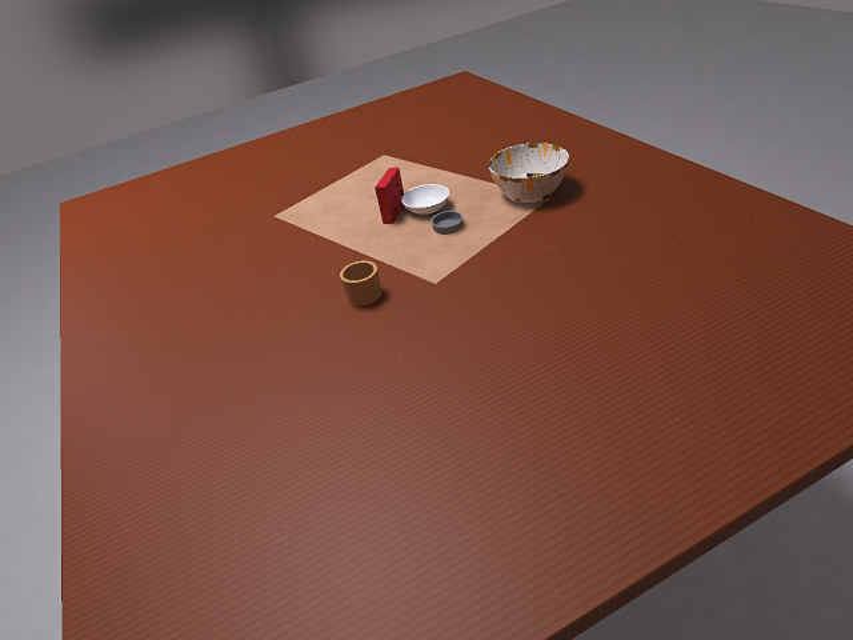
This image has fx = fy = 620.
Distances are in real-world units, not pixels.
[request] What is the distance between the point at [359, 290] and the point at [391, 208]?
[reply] 26.6 cm
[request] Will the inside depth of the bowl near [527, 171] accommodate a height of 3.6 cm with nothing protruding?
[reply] Yes
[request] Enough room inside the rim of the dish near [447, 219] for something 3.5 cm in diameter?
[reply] Yes
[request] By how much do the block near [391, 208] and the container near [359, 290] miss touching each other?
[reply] 19.9 cm
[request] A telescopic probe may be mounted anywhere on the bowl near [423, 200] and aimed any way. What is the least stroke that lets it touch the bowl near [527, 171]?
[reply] 8.7 cm
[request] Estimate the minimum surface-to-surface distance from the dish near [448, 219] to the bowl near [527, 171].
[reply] 9.3 cm
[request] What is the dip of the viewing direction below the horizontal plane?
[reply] 38 degrees
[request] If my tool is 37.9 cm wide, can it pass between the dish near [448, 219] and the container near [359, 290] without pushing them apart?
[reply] No
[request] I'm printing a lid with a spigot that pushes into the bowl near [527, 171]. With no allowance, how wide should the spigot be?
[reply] 14.8 cm
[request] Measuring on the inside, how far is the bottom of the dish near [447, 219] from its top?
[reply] 1.5 cm
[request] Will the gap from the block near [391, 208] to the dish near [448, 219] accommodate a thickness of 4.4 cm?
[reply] Yes
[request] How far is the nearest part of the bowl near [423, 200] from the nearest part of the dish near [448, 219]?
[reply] 1.7 cm
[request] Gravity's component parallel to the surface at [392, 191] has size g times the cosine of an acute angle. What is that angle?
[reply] 0 degrees
